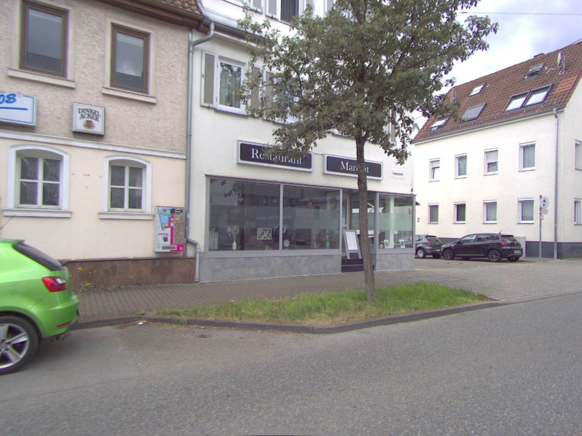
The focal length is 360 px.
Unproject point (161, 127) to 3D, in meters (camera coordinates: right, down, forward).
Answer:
(-3.13, -2.10, 8.58)

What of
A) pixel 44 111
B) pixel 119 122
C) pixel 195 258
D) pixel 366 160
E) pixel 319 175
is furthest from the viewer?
pixel 366 160

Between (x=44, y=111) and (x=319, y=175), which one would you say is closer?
(x=44, y=111)

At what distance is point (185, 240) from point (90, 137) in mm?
3043

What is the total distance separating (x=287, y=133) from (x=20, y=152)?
5.53 m

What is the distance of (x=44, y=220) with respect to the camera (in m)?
7.23

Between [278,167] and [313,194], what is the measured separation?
6572mm

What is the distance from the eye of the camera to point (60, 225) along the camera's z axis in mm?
7382

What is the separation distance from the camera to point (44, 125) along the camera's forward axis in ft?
23.8

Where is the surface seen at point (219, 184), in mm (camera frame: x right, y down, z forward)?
(-2867, -1302, 14222)

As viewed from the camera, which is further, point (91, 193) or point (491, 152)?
point (491, 152)

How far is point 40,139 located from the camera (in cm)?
720

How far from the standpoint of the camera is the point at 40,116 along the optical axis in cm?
725

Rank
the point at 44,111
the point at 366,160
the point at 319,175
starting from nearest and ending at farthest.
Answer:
1. the point at 44,111
2. the point at 319,175
3. the point at 366,160

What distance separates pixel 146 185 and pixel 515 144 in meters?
20.9

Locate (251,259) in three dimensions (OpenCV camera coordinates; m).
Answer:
(-1.06, 1.08, 9.68)

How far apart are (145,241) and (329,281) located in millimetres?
4689

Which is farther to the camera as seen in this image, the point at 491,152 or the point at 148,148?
the point at 491,152

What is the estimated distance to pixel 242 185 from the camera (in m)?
14.8

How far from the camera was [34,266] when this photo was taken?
398 centimetres

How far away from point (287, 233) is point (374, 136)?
522 centimetres

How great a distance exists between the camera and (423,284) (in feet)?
28.7

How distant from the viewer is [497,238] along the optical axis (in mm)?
17967
